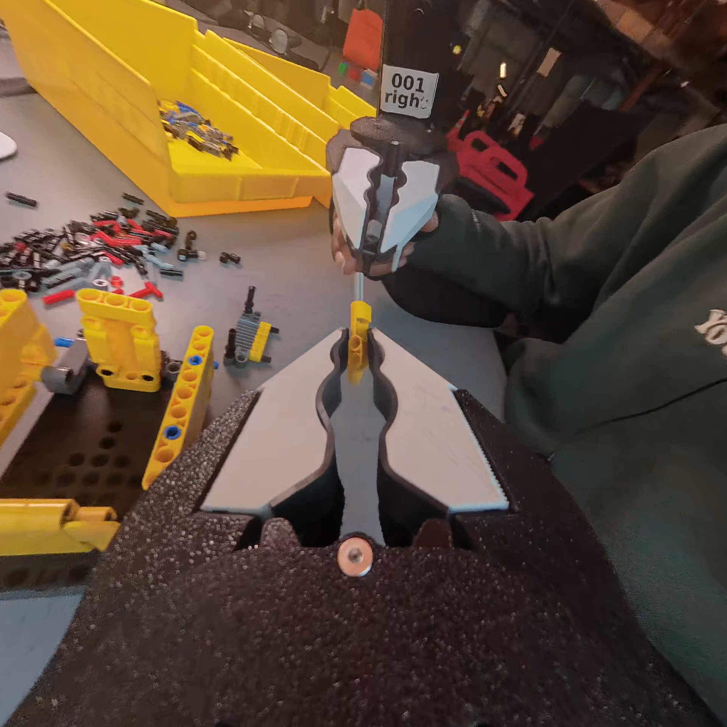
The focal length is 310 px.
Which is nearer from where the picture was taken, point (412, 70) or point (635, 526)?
point (635, 526)

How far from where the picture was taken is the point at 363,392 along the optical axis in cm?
24.6

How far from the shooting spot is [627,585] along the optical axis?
0.164 m

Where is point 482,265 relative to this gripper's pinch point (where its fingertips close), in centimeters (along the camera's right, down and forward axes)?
(14.0, -10.1, 20.8)

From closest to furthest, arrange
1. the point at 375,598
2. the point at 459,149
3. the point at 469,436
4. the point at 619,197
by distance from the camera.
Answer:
the point at 375,598, the point at 469,436, the point at 619,197, the point at 459,149

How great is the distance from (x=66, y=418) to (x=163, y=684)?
0.144 meters

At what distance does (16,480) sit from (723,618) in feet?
1.001

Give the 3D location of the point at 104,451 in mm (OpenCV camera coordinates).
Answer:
(-113, 38, 133)

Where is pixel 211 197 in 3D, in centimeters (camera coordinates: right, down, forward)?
(-14.2, -15.5, 28.5)

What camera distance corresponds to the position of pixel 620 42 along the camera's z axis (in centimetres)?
401.3

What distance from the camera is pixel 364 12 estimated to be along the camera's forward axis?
2251mm

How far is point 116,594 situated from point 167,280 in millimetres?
246

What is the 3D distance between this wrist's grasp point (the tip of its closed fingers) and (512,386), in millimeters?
226

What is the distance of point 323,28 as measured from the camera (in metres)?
3.004

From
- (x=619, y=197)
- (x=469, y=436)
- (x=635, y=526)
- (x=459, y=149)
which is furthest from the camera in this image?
(x=459, y=149)

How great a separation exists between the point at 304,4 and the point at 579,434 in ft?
13.586

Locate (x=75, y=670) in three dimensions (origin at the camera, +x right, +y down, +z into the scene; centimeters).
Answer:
(-4.1, 4.3, 4.3)

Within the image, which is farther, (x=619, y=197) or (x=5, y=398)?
(x=619, y=197)

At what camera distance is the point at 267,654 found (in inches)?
1.64

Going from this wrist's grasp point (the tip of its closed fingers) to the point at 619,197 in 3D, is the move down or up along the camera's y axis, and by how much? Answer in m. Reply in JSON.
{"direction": "up", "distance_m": 0.149}

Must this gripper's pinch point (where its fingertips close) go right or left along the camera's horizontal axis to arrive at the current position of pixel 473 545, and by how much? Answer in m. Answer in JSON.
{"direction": "right", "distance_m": 0.021}

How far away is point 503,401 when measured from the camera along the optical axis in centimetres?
31.1

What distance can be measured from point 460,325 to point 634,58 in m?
6.528

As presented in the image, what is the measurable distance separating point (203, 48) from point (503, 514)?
0.633 m

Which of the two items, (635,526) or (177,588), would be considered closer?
(177,588)

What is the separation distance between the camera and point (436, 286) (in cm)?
37.2

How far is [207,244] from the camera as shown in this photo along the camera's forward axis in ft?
0.943
